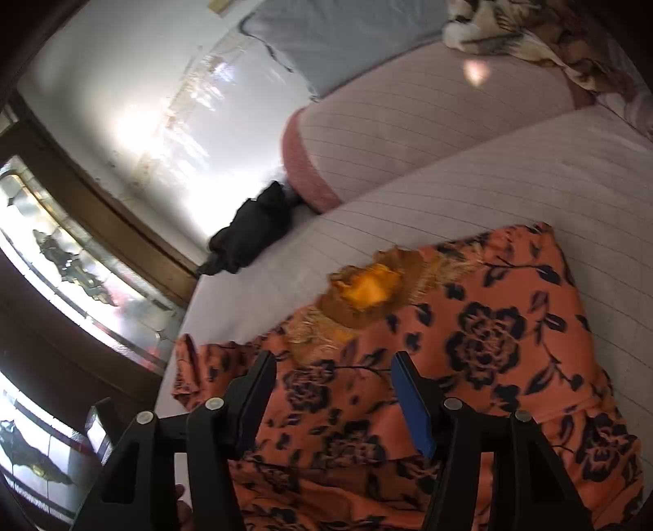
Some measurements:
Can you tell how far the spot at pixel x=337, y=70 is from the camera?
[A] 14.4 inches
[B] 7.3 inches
A
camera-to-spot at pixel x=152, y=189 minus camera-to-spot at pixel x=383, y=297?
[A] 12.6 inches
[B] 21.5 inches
B
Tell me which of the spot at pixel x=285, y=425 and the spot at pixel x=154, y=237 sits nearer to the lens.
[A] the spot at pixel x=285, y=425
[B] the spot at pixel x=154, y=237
A
